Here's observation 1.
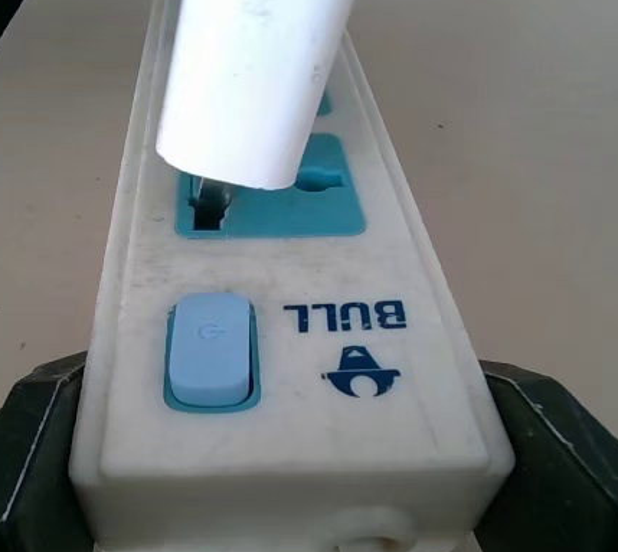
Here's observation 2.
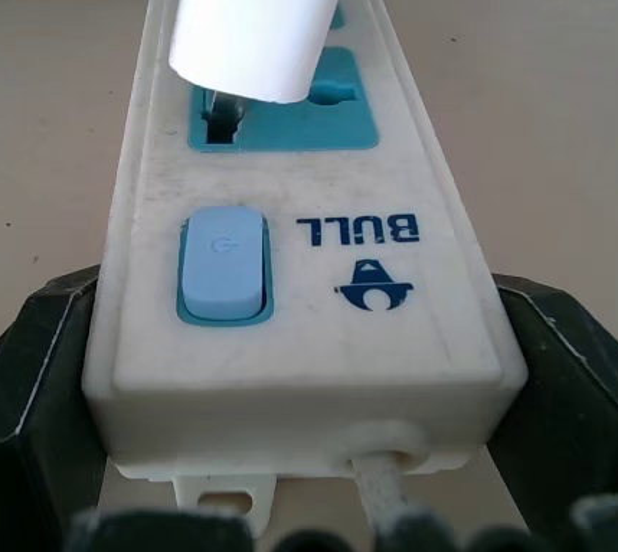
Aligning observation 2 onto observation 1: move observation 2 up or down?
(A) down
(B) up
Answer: A
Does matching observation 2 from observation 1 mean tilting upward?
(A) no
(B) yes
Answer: A
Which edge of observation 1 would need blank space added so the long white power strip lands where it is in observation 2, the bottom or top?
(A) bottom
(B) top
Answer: A
